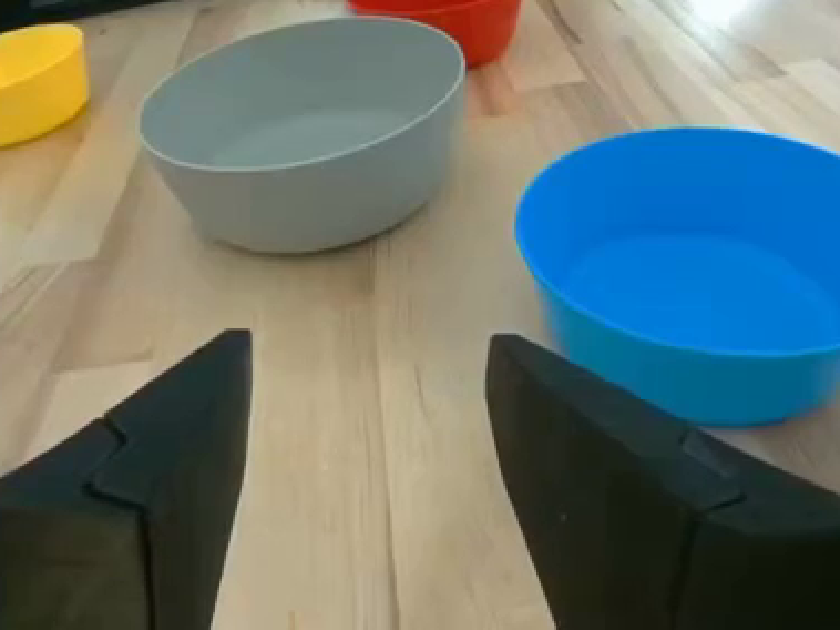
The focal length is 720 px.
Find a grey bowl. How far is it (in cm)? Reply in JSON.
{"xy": [304, 129], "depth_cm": 41.7}
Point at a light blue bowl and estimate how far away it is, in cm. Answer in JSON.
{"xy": [730, 267], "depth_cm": 26.9}
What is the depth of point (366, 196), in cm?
30.1
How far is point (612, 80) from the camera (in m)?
0.410
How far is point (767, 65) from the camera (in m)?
0.393
